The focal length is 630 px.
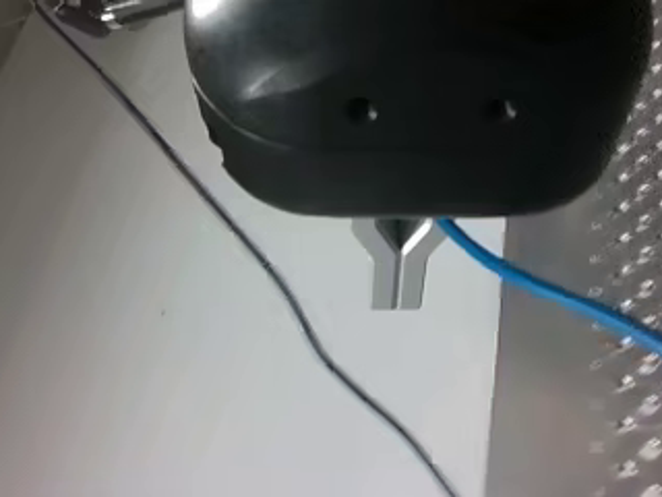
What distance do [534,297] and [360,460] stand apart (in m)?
0.130

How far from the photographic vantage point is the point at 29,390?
547mm

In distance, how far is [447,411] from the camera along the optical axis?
33.0 centimetres

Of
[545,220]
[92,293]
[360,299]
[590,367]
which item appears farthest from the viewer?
[92,293]

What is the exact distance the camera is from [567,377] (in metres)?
0.307

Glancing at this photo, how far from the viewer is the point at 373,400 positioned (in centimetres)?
35.7

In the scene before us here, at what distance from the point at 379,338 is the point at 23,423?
1.106 feet

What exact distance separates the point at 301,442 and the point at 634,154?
25.7 cm

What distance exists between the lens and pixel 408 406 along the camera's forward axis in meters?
0.340

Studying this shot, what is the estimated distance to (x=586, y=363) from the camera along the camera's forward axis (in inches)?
12.10

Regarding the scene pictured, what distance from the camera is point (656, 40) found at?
1.295 feet

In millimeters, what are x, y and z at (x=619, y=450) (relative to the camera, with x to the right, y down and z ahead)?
(131, 92, 280)

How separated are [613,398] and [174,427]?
29.7 cm

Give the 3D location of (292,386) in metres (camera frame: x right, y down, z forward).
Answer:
(-0.025, 0.089, 0.405)

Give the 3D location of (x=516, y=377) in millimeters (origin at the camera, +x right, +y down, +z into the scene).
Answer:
(95, 66, 317)

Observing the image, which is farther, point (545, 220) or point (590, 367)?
point (545, 220)

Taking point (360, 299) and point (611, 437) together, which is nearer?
point (611, 437)

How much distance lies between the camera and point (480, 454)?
0.310 m

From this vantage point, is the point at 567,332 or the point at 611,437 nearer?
the point at 611,437

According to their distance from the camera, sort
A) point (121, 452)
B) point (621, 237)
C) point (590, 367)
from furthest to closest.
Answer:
point (121, 452) → point (621, 237) → point (590, 367)

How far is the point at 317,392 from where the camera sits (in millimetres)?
388

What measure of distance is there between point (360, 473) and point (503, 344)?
10.4cm

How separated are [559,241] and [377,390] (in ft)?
0.434
